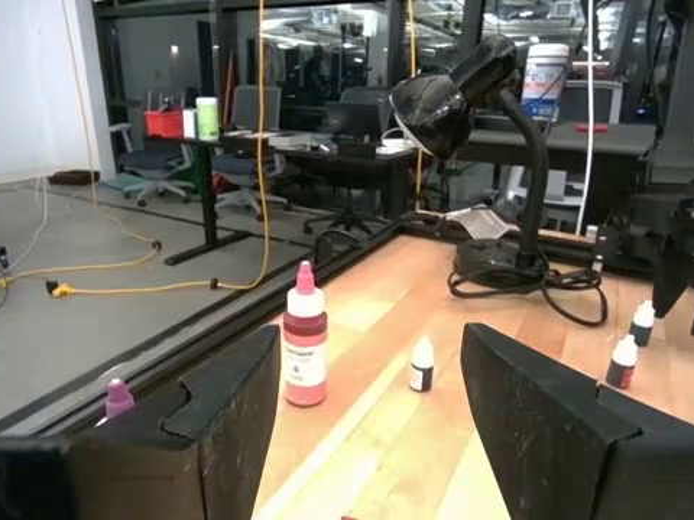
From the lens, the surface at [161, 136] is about 8.5 ft away.
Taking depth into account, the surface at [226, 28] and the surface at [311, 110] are 3.4 ft apart.
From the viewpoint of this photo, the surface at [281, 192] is 13.7 ft away.
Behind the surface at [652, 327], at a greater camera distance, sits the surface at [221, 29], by 10.8 ft.
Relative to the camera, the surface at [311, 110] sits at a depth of 12.3 ft.
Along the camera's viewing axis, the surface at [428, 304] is 1.9 ft out.
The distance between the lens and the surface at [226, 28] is 12.6 ft.
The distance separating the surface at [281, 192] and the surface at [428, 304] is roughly 12.3 ft.
